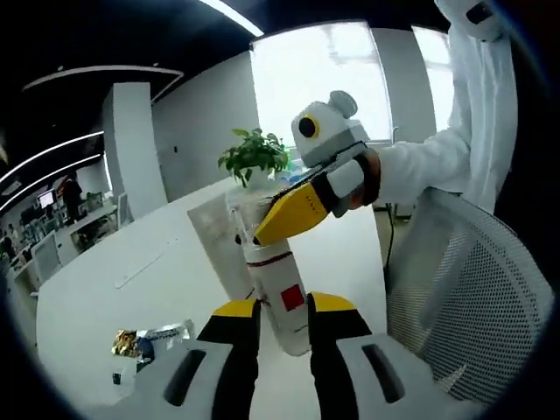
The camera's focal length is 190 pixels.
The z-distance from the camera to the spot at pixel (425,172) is 0.20 meters.
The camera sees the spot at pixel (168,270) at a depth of 0.38 meters.
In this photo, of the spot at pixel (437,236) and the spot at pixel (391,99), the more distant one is the spot at pixel (391,99).
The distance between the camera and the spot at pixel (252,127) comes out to 2.40 meters.
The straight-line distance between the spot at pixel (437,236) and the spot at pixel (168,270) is 0.56 meters.
